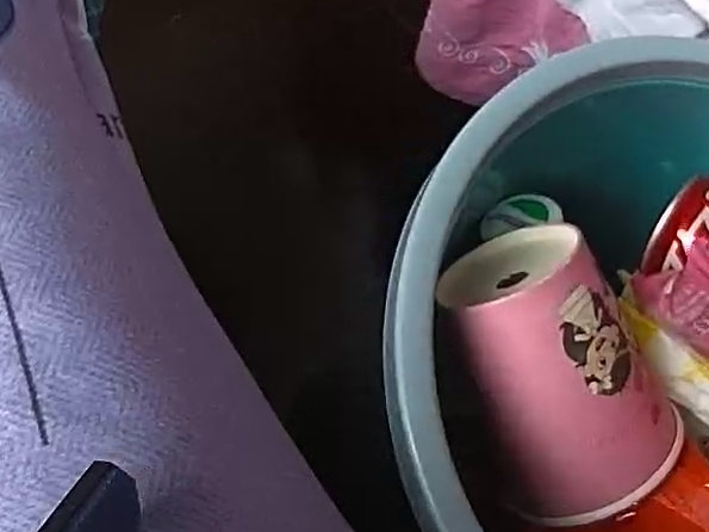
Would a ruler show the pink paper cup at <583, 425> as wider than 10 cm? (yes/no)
No.
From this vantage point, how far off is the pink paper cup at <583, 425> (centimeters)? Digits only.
22.5
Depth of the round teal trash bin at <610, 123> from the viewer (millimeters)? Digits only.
267
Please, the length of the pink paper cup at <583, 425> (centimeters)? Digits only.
10.1
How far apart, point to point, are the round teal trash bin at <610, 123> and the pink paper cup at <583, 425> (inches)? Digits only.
4.5
